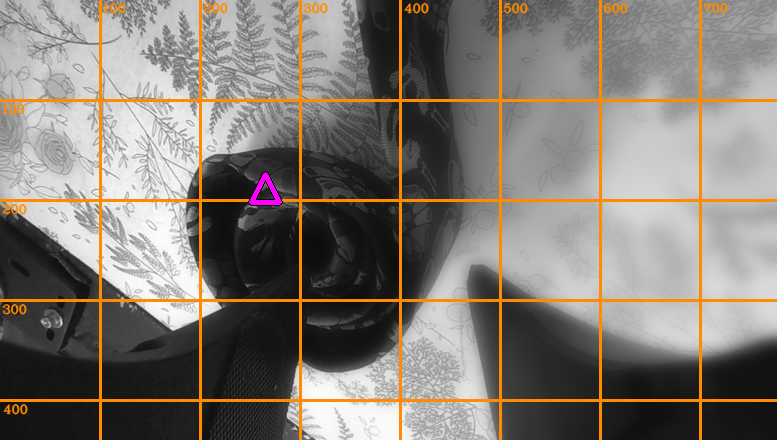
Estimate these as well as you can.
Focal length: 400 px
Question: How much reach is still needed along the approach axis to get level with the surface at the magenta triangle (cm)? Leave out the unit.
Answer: 3.7

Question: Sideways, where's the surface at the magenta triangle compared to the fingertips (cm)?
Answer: 5.3 to the left

